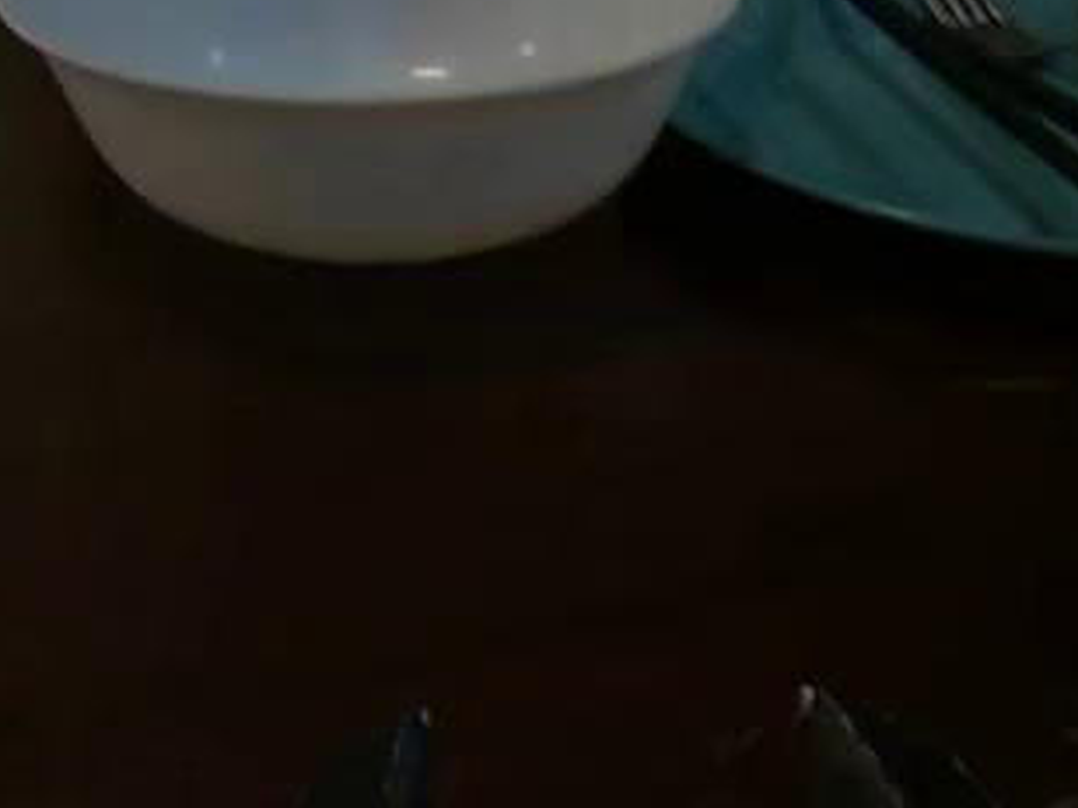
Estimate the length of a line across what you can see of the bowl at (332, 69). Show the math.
True size ≈ 11.2 cm
Edges: (54, 69), (684, 69)
Size in pixels = 684 − 54 = 630 px
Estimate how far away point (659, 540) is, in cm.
22.5
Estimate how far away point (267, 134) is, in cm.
23.7
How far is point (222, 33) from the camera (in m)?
0.332
